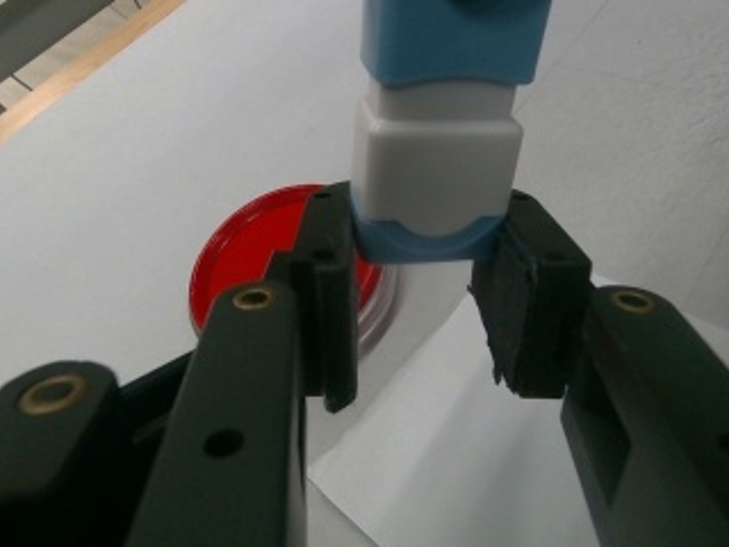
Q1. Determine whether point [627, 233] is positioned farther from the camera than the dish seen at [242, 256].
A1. No.

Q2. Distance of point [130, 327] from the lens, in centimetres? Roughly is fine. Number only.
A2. 21

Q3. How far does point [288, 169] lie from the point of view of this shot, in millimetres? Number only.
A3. 236

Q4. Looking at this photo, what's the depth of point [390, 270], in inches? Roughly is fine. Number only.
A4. 7

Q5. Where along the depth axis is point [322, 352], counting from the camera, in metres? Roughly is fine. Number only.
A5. 0.09

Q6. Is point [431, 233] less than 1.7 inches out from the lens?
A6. No.

